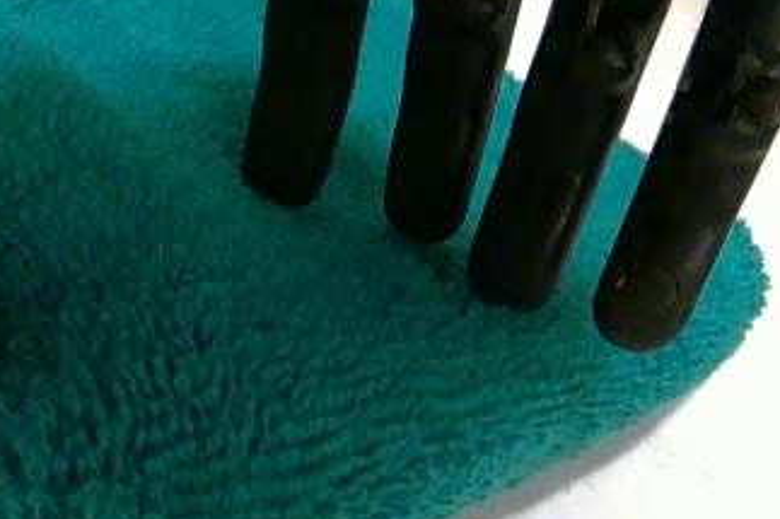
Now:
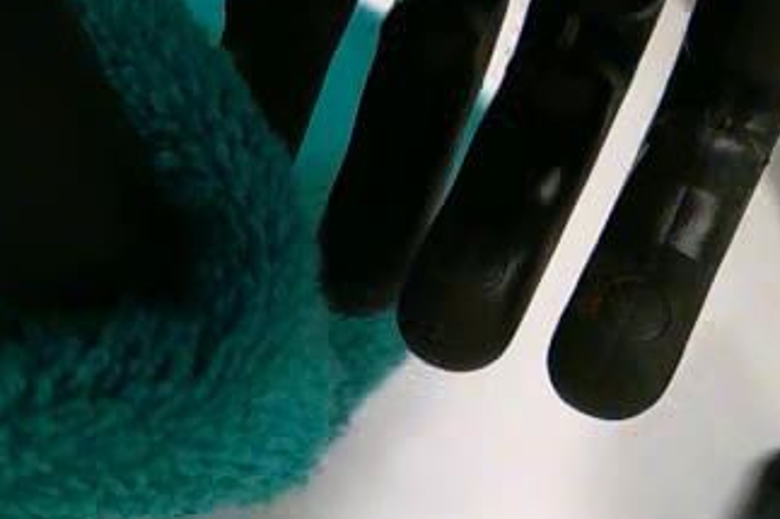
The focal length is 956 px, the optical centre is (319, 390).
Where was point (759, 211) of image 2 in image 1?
out of view
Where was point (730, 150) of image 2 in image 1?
moved
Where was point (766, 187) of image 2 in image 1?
out of view
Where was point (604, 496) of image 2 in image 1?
out of view
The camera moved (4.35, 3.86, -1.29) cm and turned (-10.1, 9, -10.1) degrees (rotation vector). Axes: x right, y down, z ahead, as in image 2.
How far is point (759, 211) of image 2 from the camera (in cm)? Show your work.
In image 1: out of view, so can't triangulate
Depth: about 57.2 cm
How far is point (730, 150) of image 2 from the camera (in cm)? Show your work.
In image 1: it moved, so can't triangulate
Depth: about 11.5 cm
